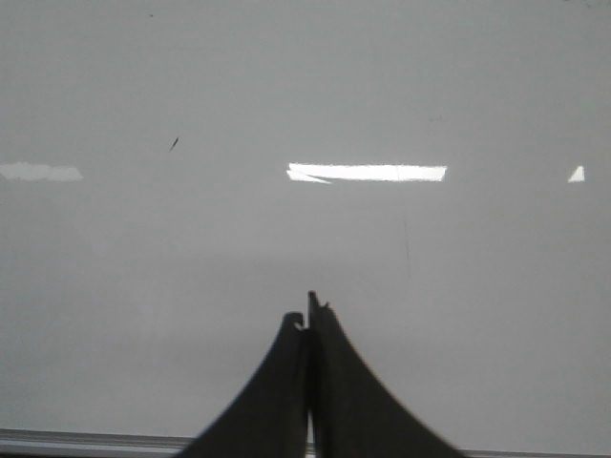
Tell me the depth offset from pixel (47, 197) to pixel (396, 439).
approximately -11.9 in

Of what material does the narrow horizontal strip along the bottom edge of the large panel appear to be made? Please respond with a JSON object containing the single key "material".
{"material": "metal"}

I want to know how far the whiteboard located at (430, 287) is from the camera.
approximately 13.5 in

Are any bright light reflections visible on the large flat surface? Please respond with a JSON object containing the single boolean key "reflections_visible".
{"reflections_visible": true}

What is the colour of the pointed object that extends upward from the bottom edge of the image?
Black or very dark grey

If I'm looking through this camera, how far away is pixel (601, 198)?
approximately 13.4 in

